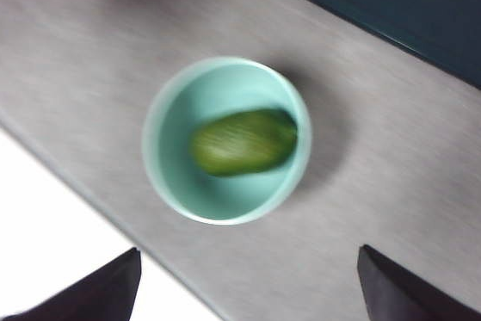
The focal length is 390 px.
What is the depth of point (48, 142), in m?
0.389
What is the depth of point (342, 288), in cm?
29.2
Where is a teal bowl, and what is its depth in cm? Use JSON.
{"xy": [214, 89], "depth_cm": 30.5}
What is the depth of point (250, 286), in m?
0.314
